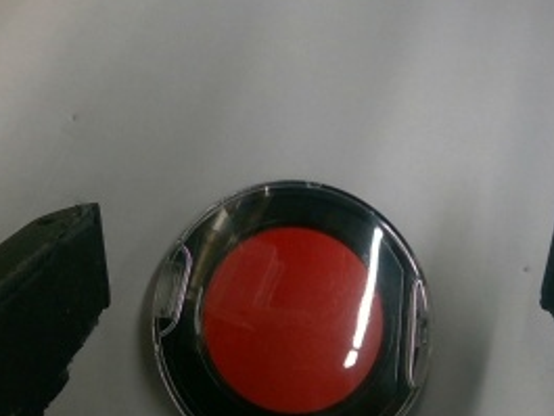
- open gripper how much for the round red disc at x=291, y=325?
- My estimate is 4.1 centimeters.
